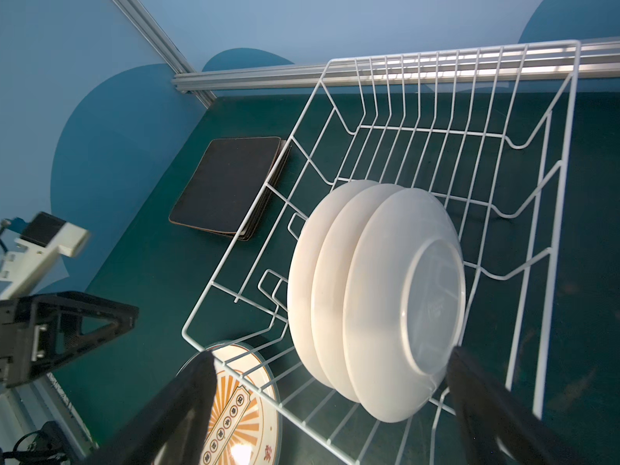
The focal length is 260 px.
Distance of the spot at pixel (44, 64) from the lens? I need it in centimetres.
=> 54.0 cm.
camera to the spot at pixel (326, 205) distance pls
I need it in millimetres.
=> 233 mm.
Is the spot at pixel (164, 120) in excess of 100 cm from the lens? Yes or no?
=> No.
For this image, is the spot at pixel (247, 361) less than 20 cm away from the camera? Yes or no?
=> No.
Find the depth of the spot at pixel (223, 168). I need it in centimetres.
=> 54.5 cm.
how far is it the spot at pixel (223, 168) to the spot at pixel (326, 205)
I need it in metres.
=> 0.380 m.
